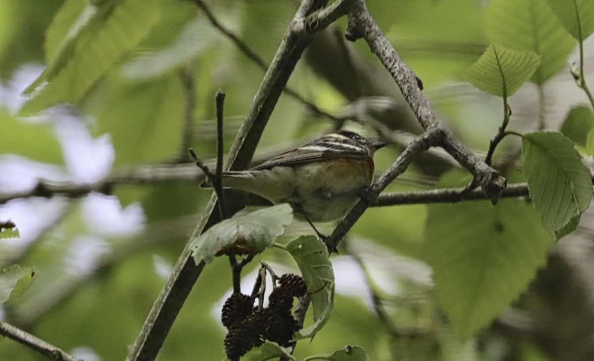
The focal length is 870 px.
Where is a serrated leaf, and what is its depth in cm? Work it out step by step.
Pixel: (482, 257)
Opposite edges: (452, 326), (511, 200)
Span in pixels = sqrt((511 - 452)^2 + (326 - 200)^2) = 139 px
True span: about 10.4 cm
Distance from the camera = focal length * true span / span in pixels = 870 * 10.4 / 139 = 65.1 cm
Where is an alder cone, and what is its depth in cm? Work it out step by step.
Pixel: (236, 309)
Opposite edges: (222, 325), (249, 296)
Span in pixels = sqrt((249 - 222)^2 + (325 - 296)^2) = 40 px
True span: about 2.1 cm
Distance from the camera = focal length * true span / span in pixels = 870 * 2.1 / 40 = 45.7 cm
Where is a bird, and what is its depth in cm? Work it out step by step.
Pixel: (313, 177)
Opposite edges: (202, 186), (373, 166)
Span in pixels = sqrt((373 - 202)^2 + (186 - 166)^2) = 172 px
True span: about 13.5 cm
Distance from the camera = focal length * true span / span in pixels = 870 * 13.5 / 172 = 68.3 cm
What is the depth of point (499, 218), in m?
0.645
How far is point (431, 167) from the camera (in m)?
0.806
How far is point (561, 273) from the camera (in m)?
0.791
